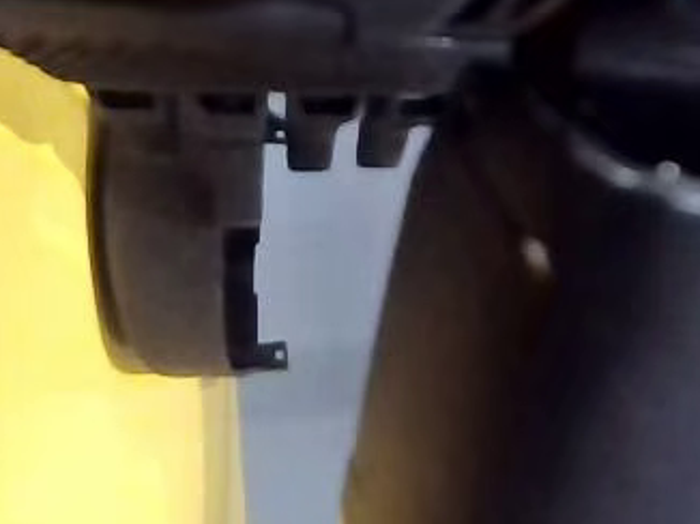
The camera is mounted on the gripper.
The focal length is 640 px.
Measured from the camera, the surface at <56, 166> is 13.7 cm away.
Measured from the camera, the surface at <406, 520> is 7.5 cm away.
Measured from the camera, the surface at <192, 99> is 8.0 cm away.
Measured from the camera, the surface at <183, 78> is 6.5 cm away.
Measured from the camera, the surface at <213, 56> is 5.9 cm away.
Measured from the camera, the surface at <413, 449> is 7.2 cm away.
